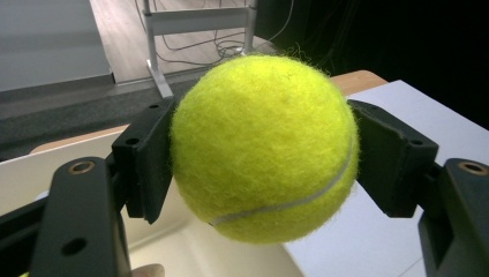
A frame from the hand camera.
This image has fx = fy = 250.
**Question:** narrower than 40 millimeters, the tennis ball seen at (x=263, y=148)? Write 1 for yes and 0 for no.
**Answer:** 0

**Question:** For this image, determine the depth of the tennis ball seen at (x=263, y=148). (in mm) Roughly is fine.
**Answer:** 78 millimeters

